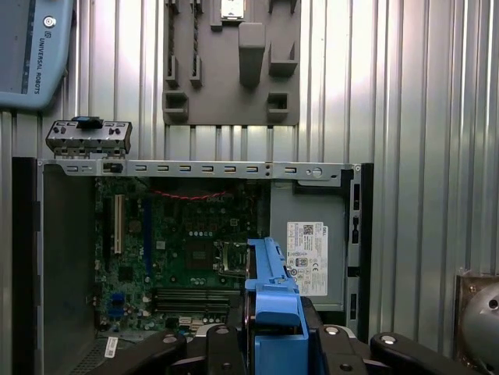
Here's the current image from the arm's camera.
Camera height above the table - 47.8 cm.
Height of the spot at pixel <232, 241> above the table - 2.2 cm.
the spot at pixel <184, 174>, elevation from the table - 17.3 cm.
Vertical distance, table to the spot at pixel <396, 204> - 0.0 cm.
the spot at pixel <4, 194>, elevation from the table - 0.0 cm.
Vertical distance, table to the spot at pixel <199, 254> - 2.1 cm.
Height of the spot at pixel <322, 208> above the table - 15.9 cm.
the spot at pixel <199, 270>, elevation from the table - 2.0 cm.
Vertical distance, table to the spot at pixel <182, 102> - 2.2 cm.
